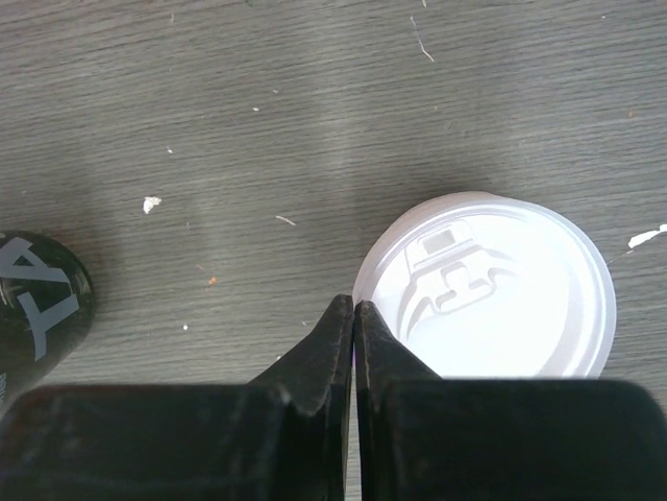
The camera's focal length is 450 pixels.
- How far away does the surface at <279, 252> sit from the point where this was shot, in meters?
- 0.216 m
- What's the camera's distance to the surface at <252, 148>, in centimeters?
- 20.7 cm
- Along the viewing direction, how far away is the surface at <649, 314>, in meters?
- 0.199 m
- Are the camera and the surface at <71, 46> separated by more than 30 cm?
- No
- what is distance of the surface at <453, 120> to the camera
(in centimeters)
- 19.2 cm
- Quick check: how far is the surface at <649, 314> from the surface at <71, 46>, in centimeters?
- 29.0 cm
